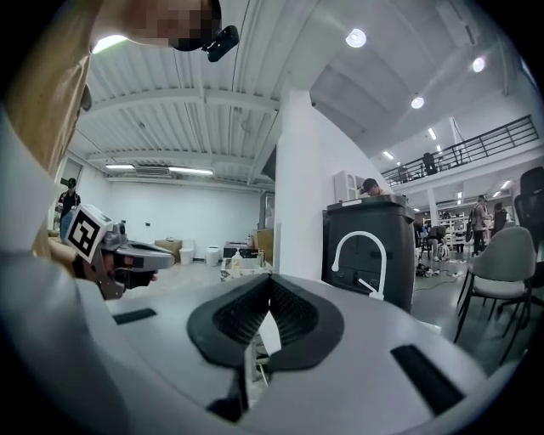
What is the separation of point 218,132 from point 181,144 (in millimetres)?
1043

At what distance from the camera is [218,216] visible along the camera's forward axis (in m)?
4.043

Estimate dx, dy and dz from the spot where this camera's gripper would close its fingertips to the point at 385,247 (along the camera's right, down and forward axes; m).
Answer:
(0.607, 0.130, 0.429)

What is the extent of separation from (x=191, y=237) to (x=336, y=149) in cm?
467.5

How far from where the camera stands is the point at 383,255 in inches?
13.98

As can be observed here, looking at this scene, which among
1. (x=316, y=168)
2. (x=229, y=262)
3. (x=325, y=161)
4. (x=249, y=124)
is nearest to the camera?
(x=316, y=168)

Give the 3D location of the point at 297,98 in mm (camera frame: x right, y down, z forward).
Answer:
(252, -1151, 1018)

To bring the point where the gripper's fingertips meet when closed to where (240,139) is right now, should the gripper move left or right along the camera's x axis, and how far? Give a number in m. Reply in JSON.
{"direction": "left", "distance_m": 0.627}

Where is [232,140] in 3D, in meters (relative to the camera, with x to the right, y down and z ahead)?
(-0.800, -1.475, 2.351)

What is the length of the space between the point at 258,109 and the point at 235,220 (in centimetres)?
336.0

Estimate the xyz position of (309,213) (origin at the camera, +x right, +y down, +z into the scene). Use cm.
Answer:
(26.0, 0.4, 85.9)

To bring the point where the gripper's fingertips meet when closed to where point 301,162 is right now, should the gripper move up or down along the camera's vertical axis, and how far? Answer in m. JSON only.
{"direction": "up", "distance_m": 0.425}

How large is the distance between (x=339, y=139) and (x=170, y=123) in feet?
11.204

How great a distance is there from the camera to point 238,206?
167.46 inches

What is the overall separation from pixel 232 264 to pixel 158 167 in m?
3.959

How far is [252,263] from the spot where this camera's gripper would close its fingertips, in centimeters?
135.9

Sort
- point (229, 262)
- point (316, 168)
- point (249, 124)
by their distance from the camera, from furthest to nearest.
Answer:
point (249, 124)
point (229, 262)
point (316, 168)

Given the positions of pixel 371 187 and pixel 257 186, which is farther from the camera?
pixel 257 186

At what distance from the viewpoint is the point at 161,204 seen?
3.558 metres

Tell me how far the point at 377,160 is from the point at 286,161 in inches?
239.39

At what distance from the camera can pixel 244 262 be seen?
51.01 inches

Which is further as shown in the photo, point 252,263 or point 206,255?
point 206,255

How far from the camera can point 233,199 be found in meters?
4.234

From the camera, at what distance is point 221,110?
1.596m

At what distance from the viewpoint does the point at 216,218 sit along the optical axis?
4.014 meters

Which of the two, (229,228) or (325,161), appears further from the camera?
(229,228)

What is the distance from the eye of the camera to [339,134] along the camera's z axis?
245.1 centimetres
